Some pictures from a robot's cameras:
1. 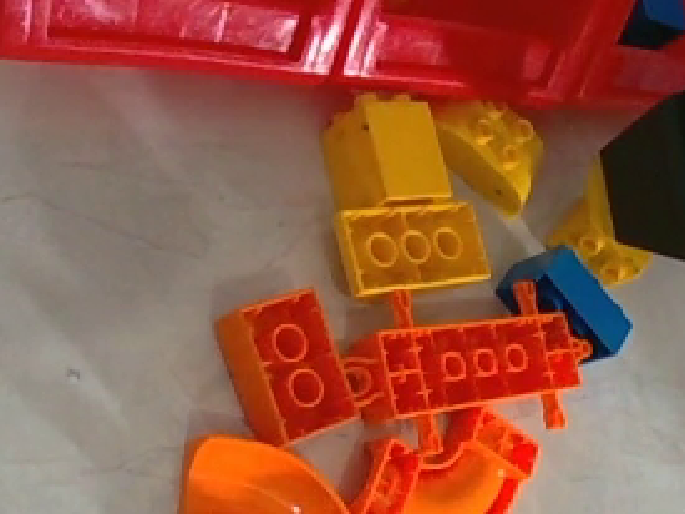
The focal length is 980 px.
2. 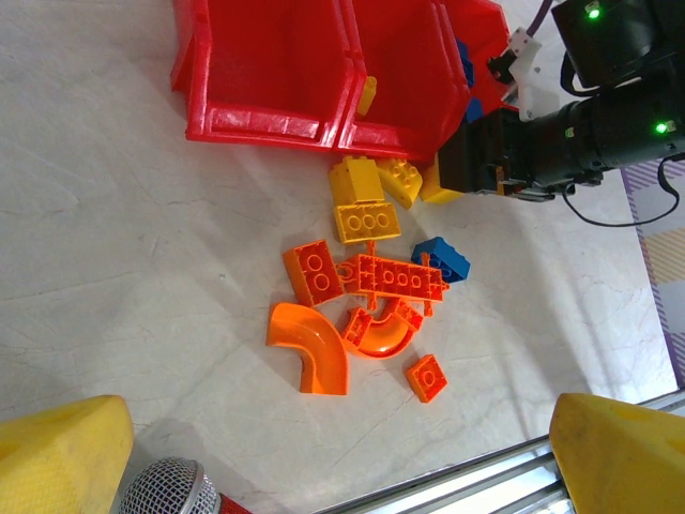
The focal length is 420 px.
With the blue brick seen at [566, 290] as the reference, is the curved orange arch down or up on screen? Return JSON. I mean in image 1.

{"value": "down"}

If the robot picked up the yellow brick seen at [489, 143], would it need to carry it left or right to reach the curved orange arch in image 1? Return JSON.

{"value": "left"}

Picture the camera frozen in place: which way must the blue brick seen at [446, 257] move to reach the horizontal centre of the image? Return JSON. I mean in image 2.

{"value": "left"}

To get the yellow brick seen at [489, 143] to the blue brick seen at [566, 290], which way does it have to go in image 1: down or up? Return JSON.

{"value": "down"}

